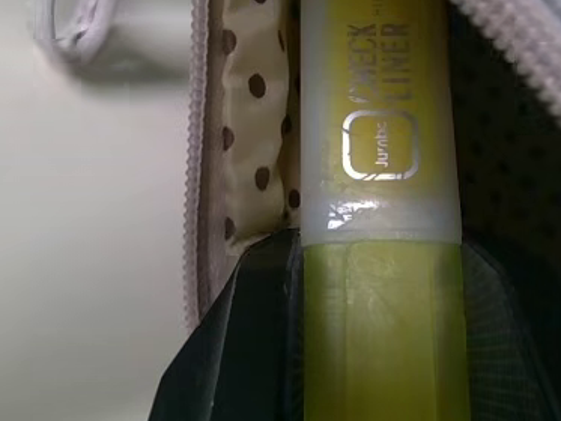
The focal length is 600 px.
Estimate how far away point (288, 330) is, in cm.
7.1
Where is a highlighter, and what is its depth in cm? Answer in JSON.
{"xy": [379, 223], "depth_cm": 8.9}
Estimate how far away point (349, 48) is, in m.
0.094
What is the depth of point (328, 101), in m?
0.093
